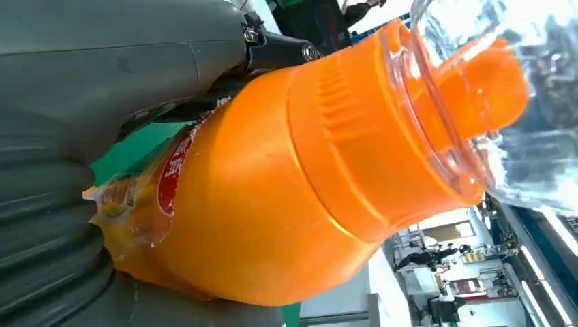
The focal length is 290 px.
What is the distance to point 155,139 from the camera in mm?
468

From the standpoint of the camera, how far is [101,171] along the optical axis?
373mm

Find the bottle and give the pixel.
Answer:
(272, 204)

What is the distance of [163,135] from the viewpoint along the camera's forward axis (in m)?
0.488
